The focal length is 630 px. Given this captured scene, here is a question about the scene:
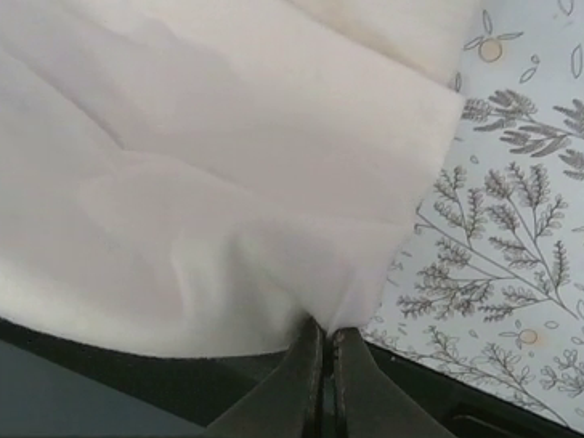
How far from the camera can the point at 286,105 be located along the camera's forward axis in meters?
0.22

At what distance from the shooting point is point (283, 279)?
5.46 inches

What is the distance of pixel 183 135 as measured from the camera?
0.21 m

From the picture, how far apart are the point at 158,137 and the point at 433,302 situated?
0.572ft

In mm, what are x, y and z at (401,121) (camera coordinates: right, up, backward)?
(42, 37, -238)

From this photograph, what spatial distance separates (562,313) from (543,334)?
0.053ft

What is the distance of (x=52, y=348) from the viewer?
41.8cm

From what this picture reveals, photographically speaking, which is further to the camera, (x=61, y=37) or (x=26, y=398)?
(x=26, y=398)

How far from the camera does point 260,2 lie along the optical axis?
22.0 centimetres

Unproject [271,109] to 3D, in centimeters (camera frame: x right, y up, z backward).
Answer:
(-0.7, 3.7, -22.0)

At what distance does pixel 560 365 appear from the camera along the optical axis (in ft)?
1.04

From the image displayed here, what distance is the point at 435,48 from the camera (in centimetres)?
25.0

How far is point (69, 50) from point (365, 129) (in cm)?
10.3

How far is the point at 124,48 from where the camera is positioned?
21.5 centimetres

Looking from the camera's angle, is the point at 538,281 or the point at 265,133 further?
the point at 538,281

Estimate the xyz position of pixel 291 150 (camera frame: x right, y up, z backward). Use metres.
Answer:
(0.000, 0.024, -0.222)

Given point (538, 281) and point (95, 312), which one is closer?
point (95, 312)

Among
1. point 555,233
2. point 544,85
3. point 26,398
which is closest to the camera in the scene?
point 544,85

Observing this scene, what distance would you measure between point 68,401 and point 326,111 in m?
0.32

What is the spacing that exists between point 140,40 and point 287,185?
2.69 inches

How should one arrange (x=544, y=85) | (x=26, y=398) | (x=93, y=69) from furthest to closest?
(x=26, y=398), (x=544, y=85), (x=93, y=69)

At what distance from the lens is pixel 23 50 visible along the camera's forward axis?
8.60 inches

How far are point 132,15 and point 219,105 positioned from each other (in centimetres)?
4.0
